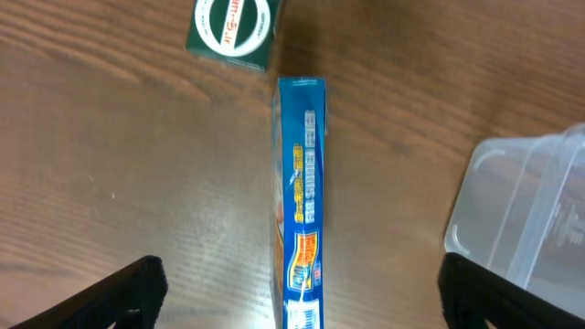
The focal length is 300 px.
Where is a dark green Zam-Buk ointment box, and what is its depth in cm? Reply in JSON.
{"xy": [232, 23], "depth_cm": 22.0}
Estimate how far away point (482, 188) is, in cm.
26.6
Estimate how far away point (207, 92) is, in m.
0.251
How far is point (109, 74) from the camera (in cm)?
24.7
